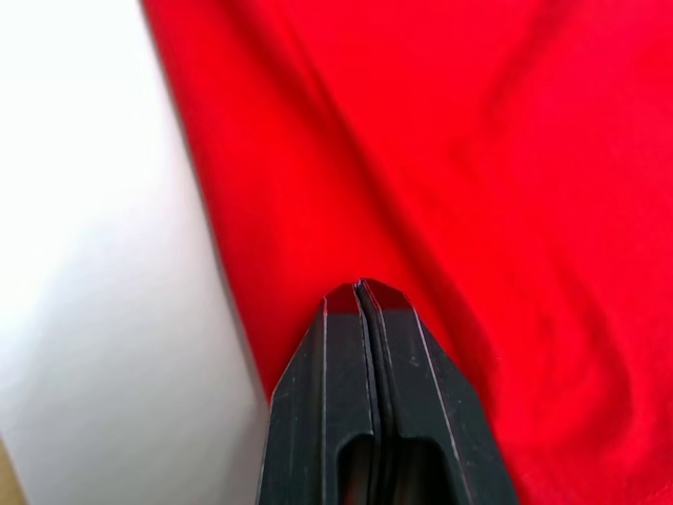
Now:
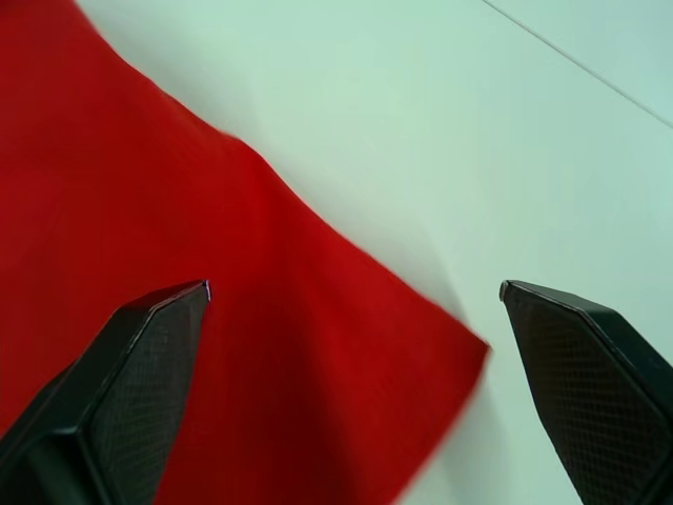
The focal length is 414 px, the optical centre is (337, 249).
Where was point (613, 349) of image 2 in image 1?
on the gripper
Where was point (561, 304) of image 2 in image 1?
on the gripper
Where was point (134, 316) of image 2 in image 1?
on the gripper
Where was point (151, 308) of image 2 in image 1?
on the gripper
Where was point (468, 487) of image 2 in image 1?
out of view
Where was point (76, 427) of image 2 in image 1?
on the gripper
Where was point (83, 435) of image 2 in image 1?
on the gripper
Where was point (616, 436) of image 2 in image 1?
on the gripper
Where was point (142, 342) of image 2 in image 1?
on the gripper
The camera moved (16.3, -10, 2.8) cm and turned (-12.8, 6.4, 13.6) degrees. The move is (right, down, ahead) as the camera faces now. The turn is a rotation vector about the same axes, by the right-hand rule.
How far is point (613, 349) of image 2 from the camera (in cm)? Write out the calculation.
In image 1: it moves with the camera, so can't triangulate
Depth by eye ≈ 6.3 cm
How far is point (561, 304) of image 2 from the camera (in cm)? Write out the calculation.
In image 1: it moves with the camera, so can't triangulate
Depth by eye ≈ 7.6 cm
